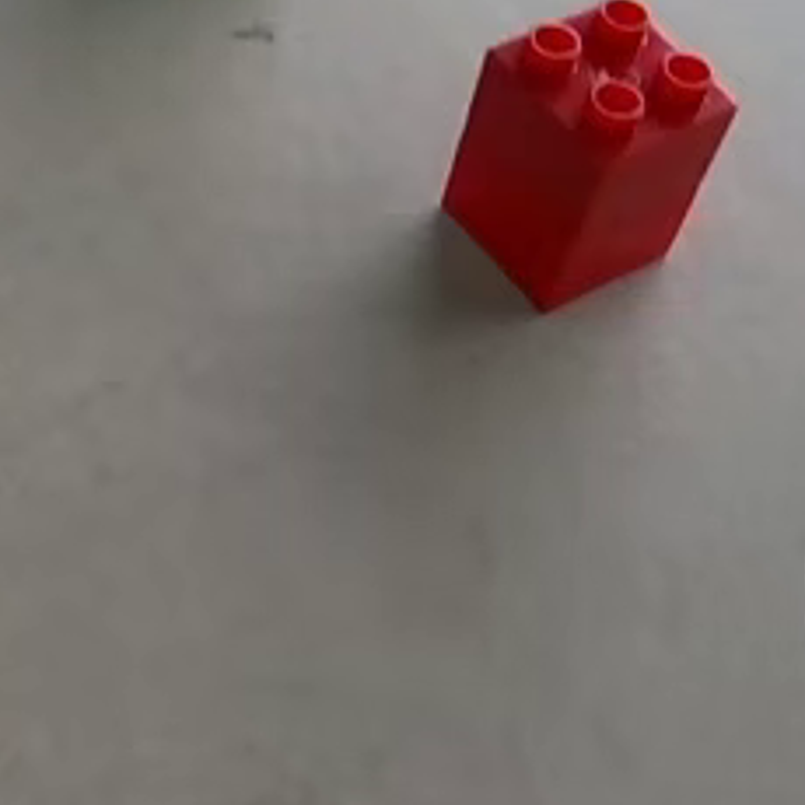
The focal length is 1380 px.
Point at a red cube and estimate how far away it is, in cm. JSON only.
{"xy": [600, 124], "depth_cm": 21.4}
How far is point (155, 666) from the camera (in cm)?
18.6
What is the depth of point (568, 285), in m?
0.232
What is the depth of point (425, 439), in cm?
21.3
